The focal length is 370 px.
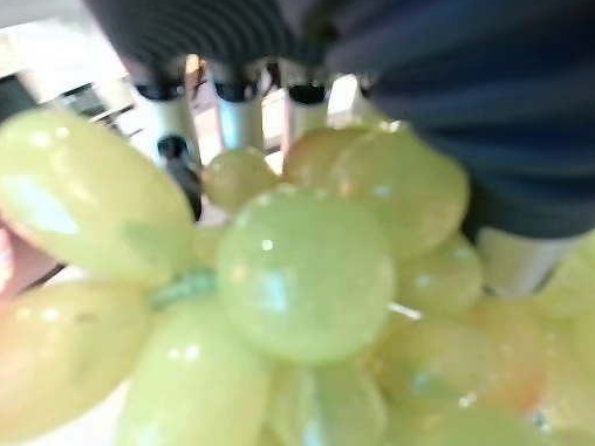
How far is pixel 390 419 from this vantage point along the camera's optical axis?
79 mm

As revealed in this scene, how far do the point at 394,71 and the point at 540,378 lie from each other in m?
0.079

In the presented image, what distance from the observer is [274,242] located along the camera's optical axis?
0.220 feet

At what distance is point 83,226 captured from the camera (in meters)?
0.066

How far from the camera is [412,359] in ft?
0.265

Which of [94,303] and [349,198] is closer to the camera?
[94,303]

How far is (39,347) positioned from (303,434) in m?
0.048

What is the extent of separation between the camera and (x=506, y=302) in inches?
3.73

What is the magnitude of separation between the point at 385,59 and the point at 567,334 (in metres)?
0.076

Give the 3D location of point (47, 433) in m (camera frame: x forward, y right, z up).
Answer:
(0.057, -0.042, -0.036)

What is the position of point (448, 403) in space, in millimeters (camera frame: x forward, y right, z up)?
(83, 35, -42)

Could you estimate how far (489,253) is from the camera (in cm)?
7.5

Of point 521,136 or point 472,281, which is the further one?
point 472,281

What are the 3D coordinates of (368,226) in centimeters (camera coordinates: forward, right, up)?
(6.9, 1.3, -0.1)

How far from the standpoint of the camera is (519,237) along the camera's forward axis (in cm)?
7.1

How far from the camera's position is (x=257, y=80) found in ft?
0.370

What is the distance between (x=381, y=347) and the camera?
83 mm

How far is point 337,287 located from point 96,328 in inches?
1.66

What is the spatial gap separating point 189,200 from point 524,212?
0.084 metres
